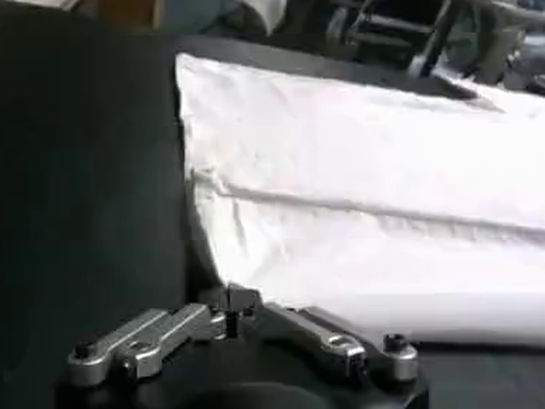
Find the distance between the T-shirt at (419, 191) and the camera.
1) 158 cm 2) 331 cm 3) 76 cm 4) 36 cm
4)
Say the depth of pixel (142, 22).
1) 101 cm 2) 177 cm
1)
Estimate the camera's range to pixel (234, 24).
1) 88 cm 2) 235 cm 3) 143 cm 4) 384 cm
4)
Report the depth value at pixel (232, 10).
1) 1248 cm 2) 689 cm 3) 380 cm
3)
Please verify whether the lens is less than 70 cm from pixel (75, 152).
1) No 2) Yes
2)
